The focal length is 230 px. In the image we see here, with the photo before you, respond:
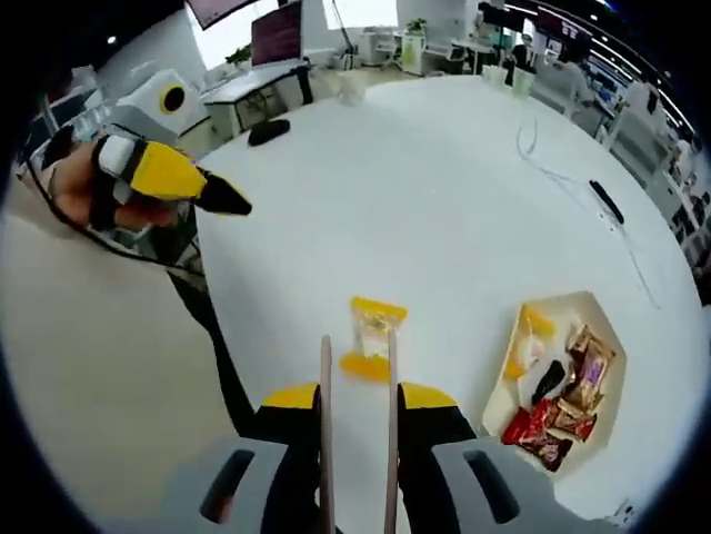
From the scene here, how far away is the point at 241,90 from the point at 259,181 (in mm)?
404

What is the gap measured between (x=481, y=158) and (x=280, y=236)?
0.347 metres

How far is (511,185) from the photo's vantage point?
29.3cm

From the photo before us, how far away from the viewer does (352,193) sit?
1.008 feet

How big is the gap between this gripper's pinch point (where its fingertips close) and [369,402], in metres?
0.083

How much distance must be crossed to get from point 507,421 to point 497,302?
0.123 metres

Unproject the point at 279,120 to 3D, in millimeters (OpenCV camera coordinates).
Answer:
(-180, -349, 424)

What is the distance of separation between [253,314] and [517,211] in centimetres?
36.4

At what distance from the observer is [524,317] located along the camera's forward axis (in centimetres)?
17.6

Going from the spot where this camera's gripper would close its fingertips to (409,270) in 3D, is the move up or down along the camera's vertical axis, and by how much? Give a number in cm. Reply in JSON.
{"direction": "up", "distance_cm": 6.1}

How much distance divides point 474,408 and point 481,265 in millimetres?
152

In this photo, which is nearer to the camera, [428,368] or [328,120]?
[428,368]

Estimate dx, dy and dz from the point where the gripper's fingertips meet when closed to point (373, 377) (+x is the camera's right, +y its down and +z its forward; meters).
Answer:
(0.001, 0.032, 0.060)

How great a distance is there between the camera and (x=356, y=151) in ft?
1.169

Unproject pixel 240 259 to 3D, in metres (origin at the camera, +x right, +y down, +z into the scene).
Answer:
(-0.153, -0.021, 0.276)

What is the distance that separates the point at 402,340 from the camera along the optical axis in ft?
0.693

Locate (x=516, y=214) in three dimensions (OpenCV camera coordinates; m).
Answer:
(0.217, -0.086, 0.266)

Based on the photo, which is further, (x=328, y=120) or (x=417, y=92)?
(x=417, y=92)

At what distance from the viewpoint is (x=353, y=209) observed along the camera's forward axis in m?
0.292

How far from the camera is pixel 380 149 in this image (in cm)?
35.3

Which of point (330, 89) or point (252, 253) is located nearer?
point (252, 253)

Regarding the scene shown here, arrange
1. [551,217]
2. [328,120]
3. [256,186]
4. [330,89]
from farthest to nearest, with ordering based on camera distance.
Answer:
[330,89] → [328,120] → [256,186] → [551,217]

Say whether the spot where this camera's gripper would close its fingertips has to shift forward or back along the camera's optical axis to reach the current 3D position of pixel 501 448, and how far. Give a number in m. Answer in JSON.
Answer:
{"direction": "back", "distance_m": 0.082}

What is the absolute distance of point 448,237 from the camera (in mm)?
258

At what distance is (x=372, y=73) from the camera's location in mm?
2693

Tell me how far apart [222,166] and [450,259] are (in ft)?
1.563

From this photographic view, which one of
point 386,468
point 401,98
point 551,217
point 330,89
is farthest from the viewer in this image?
point 330,89
